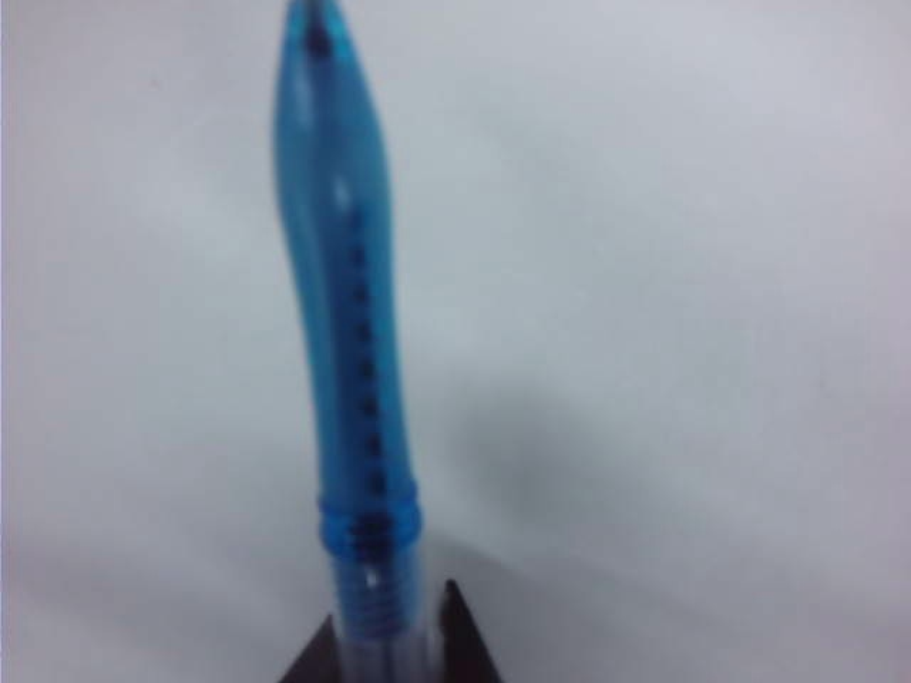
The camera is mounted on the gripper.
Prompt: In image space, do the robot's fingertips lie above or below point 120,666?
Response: In the frame, the robot's fingertips are above point 120,666.

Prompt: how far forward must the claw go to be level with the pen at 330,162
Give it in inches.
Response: Looks like 2.1 inches.

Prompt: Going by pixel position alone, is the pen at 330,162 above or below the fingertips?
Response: In the image, the pen at 330,162 is above the fingertips.

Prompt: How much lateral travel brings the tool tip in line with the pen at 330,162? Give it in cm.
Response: I'd say 1.6 centimetres to the left.

